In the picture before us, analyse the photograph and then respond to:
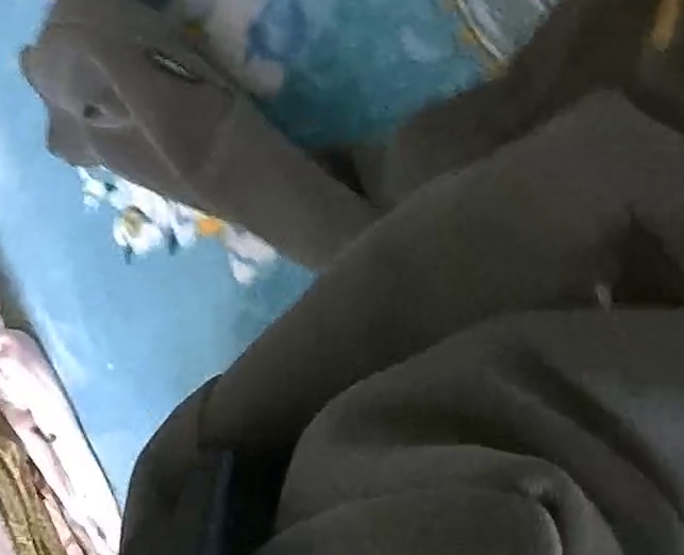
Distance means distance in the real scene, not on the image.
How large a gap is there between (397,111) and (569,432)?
17.4 cm

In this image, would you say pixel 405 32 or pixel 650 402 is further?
pixel 405 32

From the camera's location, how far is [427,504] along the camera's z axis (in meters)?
0.09

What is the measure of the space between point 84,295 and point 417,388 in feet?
1.46

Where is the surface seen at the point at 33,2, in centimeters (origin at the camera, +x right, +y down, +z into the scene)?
(-21.2, -19.4, 39.2)

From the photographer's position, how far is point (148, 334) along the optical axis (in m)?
0.46

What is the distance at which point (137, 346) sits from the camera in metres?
0.47

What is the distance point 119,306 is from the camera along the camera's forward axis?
18.49 inches

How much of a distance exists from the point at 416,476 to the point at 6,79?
0.49 meters

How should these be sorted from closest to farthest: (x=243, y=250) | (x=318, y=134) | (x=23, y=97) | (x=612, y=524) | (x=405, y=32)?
(x=612, y=524) → (x=405, y=32) → (x=318, y=134) → (x=243, y=250) → (x=23, y=97)

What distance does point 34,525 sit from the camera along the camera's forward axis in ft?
1.70

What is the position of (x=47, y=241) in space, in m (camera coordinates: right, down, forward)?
(-0.248, -0.031, 0.512)

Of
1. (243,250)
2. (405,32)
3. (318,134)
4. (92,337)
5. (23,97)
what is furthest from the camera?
(92,337)

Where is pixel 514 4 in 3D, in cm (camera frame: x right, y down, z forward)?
(6.0, -9.3, 20.4)

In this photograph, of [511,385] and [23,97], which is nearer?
[511,385]

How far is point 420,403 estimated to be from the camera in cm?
11.2

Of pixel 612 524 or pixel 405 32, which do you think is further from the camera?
pixel 405 32

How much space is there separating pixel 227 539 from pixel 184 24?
279 mm

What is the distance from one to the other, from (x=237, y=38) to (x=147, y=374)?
0.29m

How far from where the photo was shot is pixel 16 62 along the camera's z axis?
17.21 inches

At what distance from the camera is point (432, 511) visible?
0.302 feet

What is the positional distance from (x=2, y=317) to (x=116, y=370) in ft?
0.82

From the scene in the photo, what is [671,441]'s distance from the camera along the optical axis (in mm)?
107
